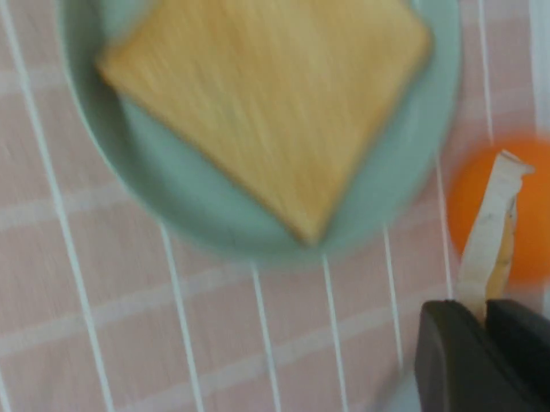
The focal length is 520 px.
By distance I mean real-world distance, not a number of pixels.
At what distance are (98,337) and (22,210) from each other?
0.066m

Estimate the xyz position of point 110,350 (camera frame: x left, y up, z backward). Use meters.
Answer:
(0.076, -0.067, -0.238)

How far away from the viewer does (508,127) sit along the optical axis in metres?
0.329

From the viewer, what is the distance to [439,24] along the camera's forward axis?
0.280 meters

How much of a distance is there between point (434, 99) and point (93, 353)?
21.4 centimetres

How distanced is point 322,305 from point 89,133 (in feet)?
0.504

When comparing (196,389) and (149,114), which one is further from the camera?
(196,389)

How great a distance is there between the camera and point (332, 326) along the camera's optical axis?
0.969 ft

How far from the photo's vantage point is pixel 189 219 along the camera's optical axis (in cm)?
24.5

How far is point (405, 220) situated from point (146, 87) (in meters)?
0.171

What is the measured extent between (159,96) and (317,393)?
18.6 cm

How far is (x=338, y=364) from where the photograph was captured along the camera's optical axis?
0.985ft

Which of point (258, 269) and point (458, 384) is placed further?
point (258, 269)

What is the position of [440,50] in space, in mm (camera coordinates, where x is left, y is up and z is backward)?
(-88, 83, -281)

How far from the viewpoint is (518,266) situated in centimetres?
27.7

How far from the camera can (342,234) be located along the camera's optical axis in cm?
27.3

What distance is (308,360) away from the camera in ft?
0.952

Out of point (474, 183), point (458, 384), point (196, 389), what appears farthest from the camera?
point (474, 183)

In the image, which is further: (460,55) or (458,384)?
(460,55)

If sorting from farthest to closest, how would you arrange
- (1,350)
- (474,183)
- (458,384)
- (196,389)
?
(474,183)
(196,389)
(1,350)
(458,384)

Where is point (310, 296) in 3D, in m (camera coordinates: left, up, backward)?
(-0.020, -0.050, -0.286)

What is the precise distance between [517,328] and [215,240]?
17.1cm

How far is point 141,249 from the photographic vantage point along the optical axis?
9.44 inches
